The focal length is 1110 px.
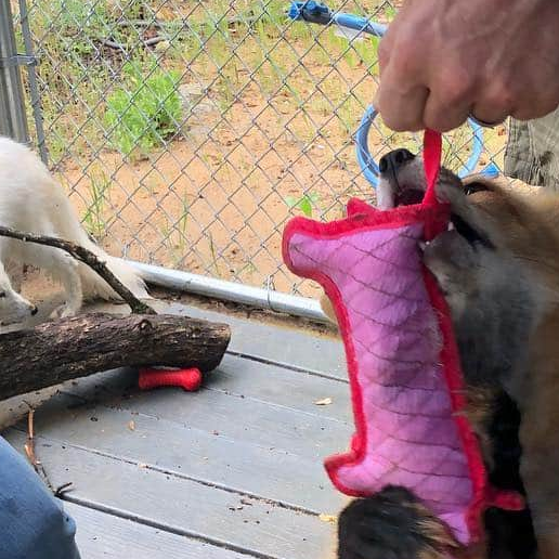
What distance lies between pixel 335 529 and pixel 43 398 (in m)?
2.24

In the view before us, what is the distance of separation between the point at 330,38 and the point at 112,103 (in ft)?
4.79

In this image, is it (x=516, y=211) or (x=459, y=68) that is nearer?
(x=459, y=68)

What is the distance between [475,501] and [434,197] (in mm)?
383

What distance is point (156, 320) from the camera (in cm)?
360

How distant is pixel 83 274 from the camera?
440 centimetres

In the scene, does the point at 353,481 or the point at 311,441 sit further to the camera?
the point at 311,441

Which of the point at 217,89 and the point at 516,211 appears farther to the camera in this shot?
the point at 217,89

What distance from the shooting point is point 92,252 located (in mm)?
4044

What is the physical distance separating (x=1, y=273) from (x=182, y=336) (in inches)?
36.1

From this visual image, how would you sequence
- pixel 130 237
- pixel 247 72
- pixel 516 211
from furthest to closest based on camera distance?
pixel 247 72 → pixel 130 237 → pixel 516 211

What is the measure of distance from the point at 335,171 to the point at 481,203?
13.7 feet

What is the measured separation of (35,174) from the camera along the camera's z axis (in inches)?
168

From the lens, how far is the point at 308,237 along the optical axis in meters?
1.36

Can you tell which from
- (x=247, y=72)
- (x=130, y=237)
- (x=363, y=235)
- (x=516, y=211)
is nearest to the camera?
(x=363, y=235)

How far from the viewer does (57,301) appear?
186 inches

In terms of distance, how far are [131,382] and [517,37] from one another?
2.76 m

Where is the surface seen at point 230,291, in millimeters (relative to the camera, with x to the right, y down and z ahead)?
(-182, 49, 4164)

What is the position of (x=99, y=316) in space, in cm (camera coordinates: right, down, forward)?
(-58, 12, 366)

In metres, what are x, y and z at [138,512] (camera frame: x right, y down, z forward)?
(-0.38, 0.64, 3.00)

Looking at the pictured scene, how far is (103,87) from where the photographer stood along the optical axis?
4.90 m

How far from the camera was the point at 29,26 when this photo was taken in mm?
4281

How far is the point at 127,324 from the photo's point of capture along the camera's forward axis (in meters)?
3.60
